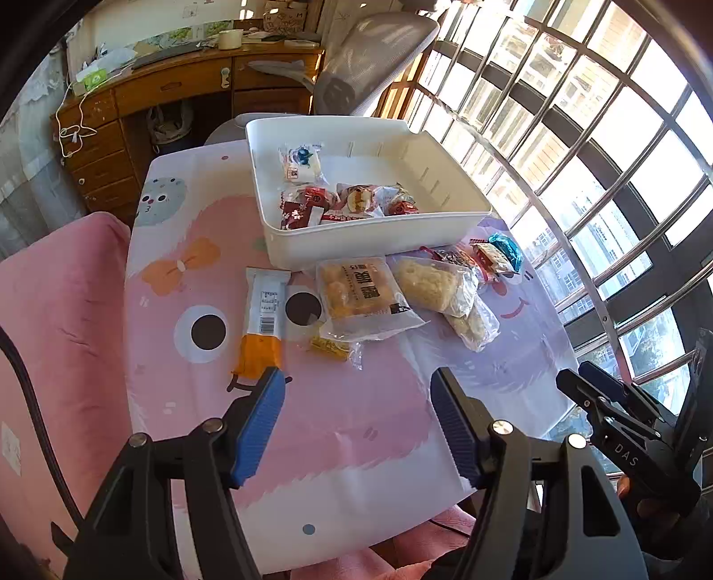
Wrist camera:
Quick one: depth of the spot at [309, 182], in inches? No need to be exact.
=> 15
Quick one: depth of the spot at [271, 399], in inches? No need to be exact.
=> 4
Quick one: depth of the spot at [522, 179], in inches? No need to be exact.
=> 20
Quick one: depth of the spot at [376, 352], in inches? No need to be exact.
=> 12
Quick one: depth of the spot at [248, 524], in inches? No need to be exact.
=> 7
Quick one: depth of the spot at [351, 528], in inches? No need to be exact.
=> 8
